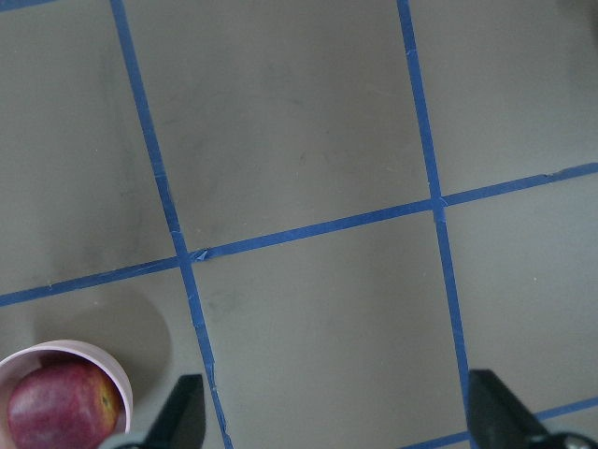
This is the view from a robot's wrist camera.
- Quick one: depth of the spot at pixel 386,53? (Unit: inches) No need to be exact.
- The camera is 15 inches from the spot at pixel 386,53.
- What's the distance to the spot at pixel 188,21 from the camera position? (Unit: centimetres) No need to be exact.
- Depth: 36 centimetres.
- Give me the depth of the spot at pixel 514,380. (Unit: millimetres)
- It's 430 millimetres away.
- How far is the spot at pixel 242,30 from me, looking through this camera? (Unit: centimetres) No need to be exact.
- About 36 centimetres.
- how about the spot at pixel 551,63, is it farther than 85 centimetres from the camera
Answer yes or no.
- No.
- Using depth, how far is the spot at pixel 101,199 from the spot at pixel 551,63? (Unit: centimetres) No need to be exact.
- It comes to 41 centimetres.
